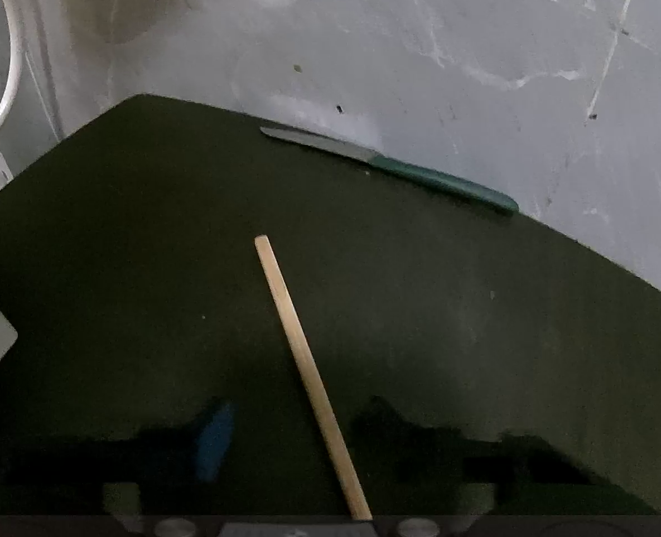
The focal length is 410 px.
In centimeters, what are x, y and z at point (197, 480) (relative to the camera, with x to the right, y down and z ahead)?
(-5.2, 8.4, 14.3)

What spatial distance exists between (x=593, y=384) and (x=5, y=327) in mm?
302

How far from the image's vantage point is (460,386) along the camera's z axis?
0.581 feet

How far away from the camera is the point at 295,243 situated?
22.6cm

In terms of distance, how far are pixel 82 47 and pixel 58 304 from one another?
0.322 metres

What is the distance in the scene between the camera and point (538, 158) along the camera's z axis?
0.757 feet

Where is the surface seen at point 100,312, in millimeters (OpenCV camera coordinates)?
(-119, 21, 190)

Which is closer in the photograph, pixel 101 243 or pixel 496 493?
pixel 496 493

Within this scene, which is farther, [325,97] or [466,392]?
[325,97]

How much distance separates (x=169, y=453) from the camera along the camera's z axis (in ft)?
0.485

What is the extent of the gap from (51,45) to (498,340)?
53.8cm

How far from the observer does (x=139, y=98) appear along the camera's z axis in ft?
1.118

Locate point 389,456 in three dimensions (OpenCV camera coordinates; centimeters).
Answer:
(2.5, 7.6, 15.5)

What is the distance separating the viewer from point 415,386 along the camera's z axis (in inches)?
6.94

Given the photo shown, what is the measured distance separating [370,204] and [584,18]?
173 millimetres

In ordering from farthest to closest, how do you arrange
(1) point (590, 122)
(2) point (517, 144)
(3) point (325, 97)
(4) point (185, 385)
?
(3) point (325, 97)
(2) point (517, 144)
(1) point (590, 122)
(4) point (185, 385)

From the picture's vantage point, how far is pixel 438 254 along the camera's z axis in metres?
0.227

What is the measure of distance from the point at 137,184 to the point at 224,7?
14.6 cm

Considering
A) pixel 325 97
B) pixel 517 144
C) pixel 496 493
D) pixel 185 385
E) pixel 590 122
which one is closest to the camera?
pixel 496 493

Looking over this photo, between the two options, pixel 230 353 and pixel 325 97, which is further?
pixel 325 97

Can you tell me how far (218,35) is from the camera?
10.80 inches

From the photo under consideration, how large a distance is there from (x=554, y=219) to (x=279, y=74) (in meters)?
0.217

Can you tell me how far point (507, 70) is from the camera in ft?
0.668
